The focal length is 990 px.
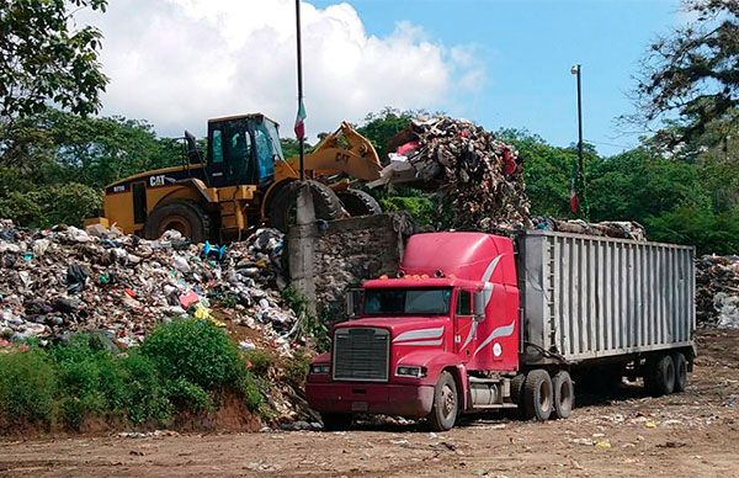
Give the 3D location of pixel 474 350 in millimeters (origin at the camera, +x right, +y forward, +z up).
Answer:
(1524, 14359, -1613)

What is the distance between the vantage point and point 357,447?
36.6 ft

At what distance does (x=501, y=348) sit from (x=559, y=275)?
1.86 meters

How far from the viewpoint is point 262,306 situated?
62.7ft

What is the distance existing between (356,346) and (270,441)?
1.95 metres

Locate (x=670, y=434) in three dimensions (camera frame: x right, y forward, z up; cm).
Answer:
(396, 1305, -257)

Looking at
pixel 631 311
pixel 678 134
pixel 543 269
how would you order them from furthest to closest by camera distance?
pixel 678 134 > pixel 631 311 > pixel 543 269

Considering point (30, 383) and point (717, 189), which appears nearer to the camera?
point (30, 383)

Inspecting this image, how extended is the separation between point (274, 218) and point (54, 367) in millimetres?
8342

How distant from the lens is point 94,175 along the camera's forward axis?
45.2m

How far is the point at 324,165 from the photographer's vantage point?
21891mm

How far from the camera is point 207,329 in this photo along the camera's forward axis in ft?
49.0

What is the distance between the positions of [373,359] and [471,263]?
2.42 meters

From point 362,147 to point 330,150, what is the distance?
2.42ft

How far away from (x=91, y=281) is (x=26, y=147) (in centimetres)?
2454

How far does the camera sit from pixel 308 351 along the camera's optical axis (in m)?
18.4

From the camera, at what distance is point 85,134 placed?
44844 mm

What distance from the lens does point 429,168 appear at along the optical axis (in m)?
18.7

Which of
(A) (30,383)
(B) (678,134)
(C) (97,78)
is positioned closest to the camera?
(C) (97,78)

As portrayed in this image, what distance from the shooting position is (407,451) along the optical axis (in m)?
10.9

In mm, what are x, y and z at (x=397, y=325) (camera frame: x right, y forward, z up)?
(372, 13336, -1167)

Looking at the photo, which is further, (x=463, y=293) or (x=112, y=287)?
(x=112, y=287)

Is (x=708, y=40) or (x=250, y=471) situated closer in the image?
(x=250, y=471)
